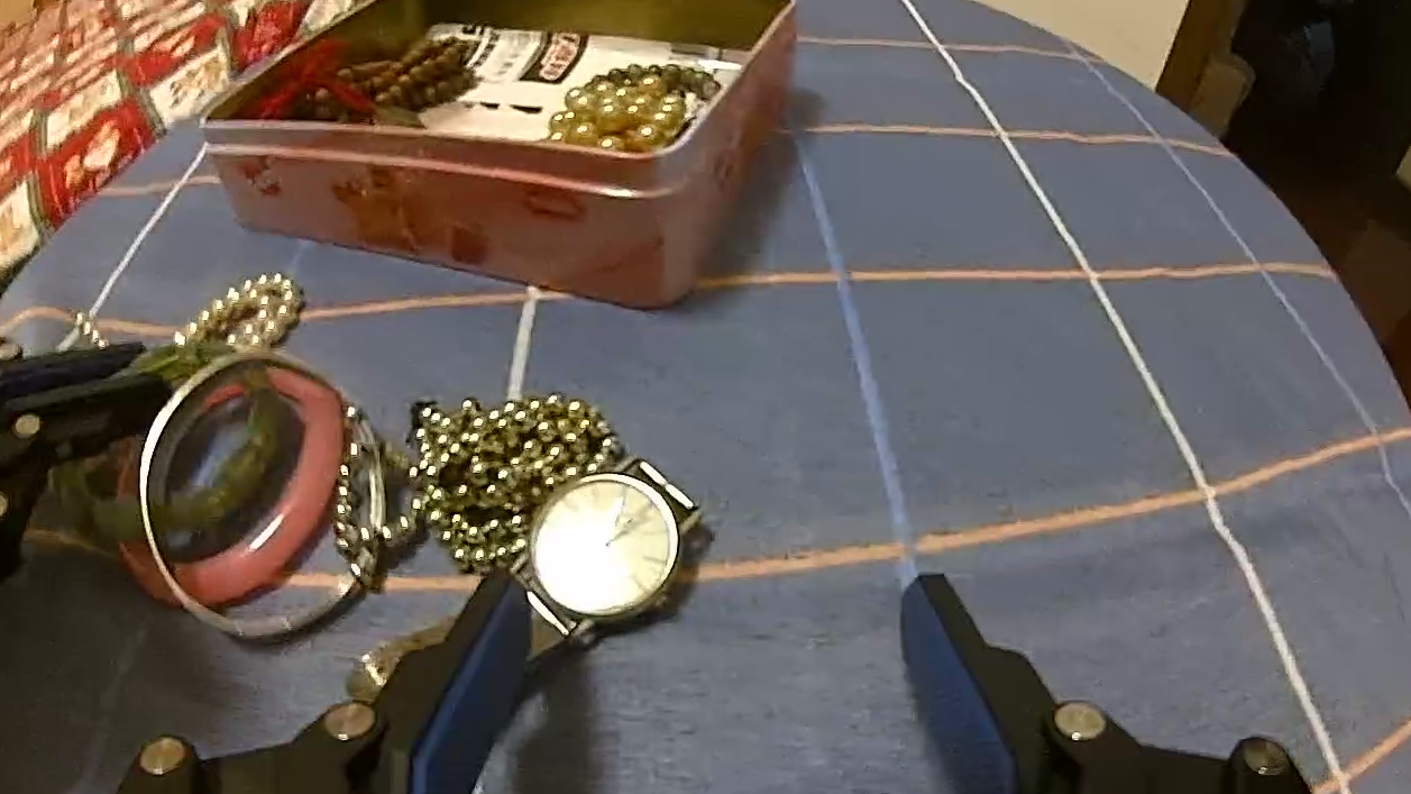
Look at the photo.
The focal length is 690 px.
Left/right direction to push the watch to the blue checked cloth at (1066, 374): right.
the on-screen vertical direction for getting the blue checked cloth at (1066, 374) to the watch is down
